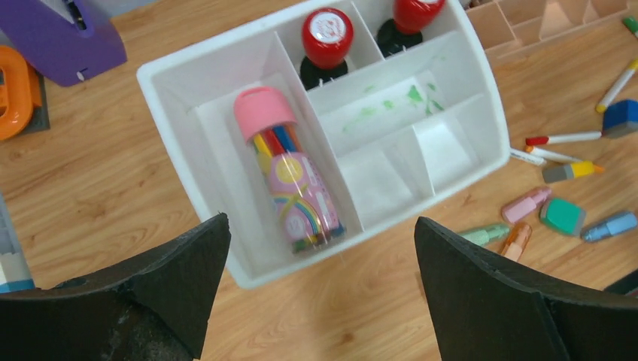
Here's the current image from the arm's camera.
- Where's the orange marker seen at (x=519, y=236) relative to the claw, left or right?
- right
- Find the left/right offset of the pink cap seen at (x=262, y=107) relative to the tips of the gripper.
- 4.5 cm to the left
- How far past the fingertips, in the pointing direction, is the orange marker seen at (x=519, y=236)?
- around 15.4 cm
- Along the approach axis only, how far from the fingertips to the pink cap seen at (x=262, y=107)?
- around 11.4 cm
